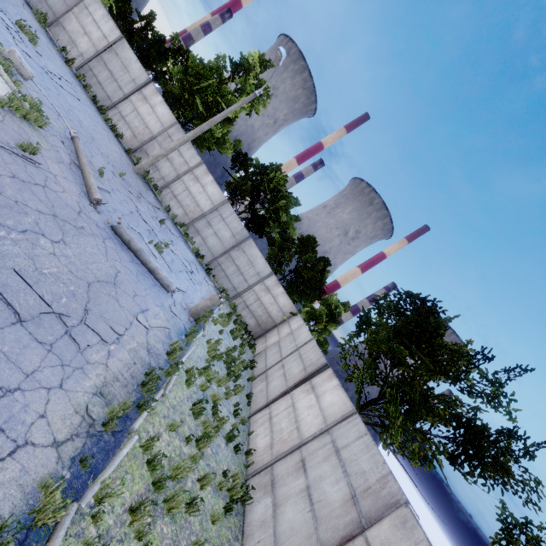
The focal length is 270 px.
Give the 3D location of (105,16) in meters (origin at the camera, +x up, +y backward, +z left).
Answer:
(15.64, -16.66, 10.23)

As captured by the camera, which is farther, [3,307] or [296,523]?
[296,523]

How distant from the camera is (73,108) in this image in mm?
12836

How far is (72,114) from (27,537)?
49.2 ft

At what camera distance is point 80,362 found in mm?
5039

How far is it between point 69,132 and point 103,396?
10528 millimetres

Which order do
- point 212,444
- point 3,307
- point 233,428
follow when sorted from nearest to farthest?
point 3,307
point 212,444
point 233,428

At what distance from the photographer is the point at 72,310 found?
18.4 ft

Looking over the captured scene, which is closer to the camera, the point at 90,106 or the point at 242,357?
the point at 242,357

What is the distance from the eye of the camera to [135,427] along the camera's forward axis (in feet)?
16.8

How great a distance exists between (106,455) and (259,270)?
48.8 ft

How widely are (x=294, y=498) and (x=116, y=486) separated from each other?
4318 mm

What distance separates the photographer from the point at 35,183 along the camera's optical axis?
6883mm

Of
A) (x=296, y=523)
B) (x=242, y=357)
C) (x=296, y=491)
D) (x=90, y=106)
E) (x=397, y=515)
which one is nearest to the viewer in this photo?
(x=397, y=515)

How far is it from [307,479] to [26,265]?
304 inches

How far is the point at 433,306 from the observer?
38.0 feet

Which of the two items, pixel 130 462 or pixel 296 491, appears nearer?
pixel 130 462

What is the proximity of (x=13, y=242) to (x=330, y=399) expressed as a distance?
904cm

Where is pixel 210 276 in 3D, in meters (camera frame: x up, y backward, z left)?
(-0.26, -18.28, 4.20)

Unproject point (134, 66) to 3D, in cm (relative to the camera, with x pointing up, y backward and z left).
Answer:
(1294, -1708, 867)

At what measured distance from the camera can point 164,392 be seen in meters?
6.65

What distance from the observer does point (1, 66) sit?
8453 millimetres

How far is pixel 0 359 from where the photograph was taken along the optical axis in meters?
3.85
